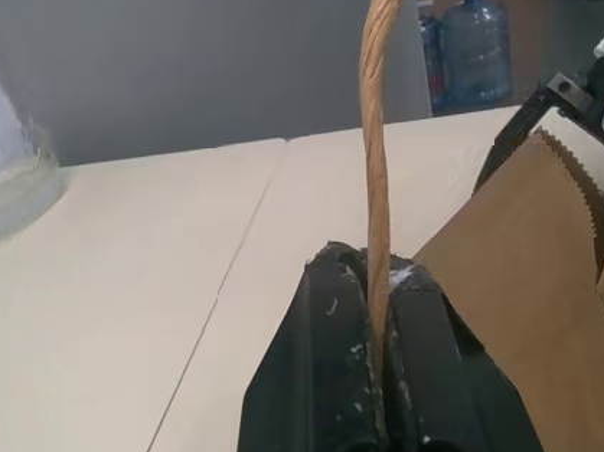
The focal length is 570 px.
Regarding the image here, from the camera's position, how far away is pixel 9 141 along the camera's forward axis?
27.77 inches

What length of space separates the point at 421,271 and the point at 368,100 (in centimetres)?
2.5

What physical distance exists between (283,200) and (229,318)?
0.148 m

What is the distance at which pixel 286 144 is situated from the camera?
1.985 feet

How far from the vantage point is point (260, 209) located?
509 mm

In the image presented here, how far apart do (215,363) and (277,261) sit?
102 millimetres

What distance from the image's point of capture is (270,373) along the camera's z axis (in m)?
0.068

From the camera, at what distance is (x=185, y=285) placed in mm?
442

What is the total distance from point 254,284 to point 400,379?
36.0 centimetres

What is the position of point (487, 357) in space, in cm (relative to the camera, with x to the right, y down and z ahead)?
(2.2, 1.6, 6.7)

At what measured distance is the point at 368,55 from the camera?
0.075m

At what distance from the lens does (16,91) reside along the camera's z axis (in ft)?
2.497

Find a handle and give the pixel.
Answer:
[376, 157]

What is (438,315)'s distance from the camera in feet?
0.235

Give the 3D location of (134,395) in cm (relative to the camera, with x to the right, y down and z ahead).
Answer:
(-10.3, 10.5, 35.6)
